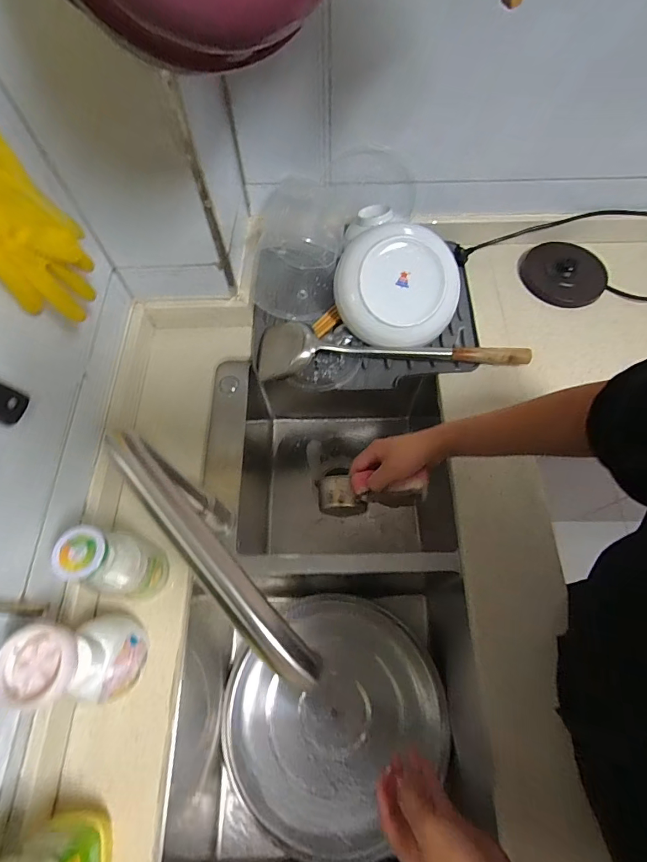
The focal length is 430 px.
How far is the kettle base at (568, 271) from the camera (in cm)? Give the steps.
Edge pixels: (518, 275), (607, 275)
Physical span ≈ 15.4 cm
Span in the image = 607 − 518 = 89 px
Depth = focal length × physical span ÷ span in the image = 430 × 15.4 ÷ 89 = 74.4 cm
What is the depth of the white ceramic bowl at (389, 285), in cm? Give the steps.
Edge pixels: (333, 285), (461, 285)
Physical span ≈ 20.0 cm
Span in the image = 461 − 333 = 128 px
Depth = focal length × physical span ÷ span in the image = 430 × 20.0 ÷ 128 = 67.2 cm
